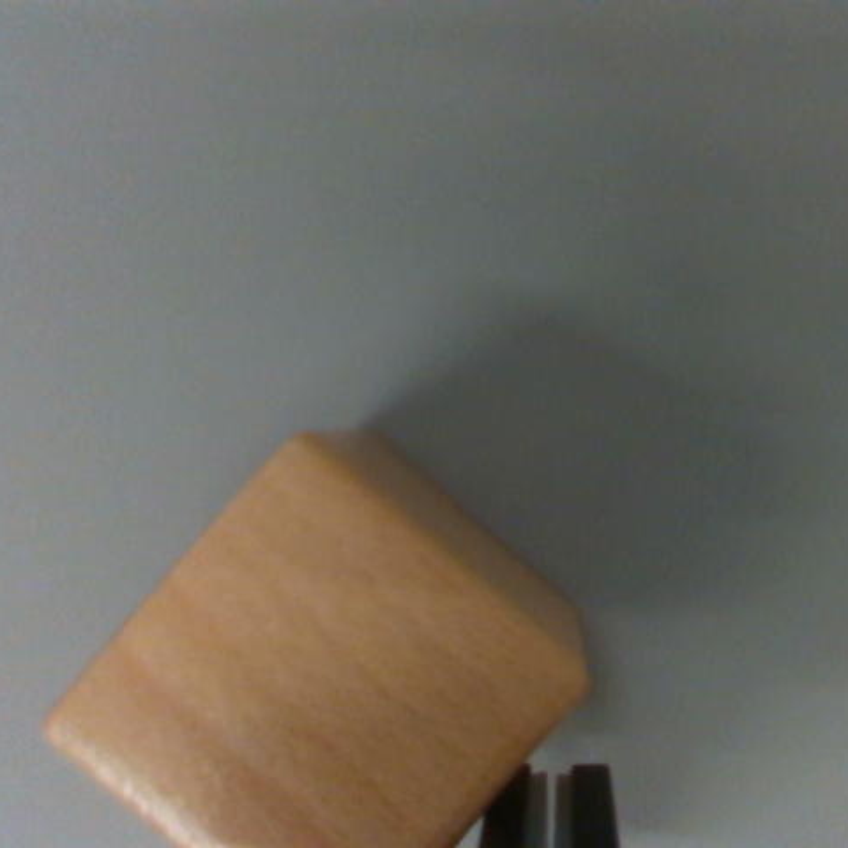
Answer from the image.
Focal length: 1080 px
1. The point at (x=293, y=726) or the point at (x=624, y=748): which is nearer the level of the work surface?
the point at (x=624, y=748)
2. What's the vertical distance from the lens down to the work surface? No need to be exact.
approx. 16 cm
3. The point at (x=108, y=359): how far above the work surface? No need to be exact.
approx. 0 cm
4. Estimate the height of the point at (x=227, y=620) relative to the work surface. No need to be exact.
approx. 4 cm
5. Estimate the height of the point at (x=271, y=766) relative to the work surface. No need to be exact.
approx. 4 cm
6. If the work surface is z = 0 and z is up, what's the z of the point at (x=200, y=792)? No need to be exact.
approx. 4 cm
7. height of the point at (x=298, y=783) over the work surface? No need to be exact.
approx. 4 cm
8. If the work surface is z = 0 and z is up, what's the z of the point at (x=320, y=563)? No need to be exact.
approx. 4 cm
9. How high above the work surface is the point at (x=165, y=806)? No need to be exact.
approx. 4 cm
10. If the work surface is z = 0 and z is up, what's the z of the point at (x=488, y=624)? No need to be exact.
approx. 4 cm
